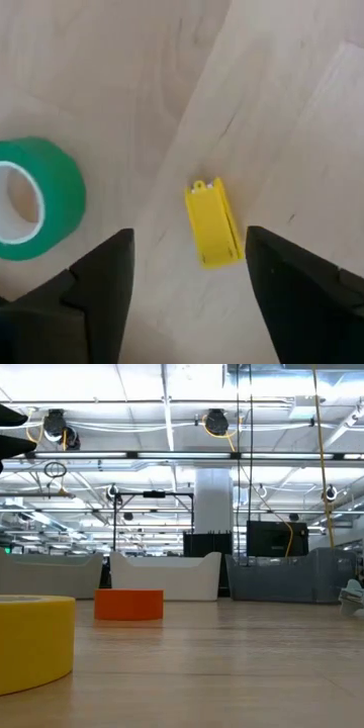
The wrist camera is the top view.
(1) Relative to the hand, does the green tape roll at (20, 198) fall on the left or right?
Solution: left
(2) What is the forward (approach-axis) distance from the jaw tips to the green tape roll at (20, 198), in centimetres? Round it.
Solution: 8 cm
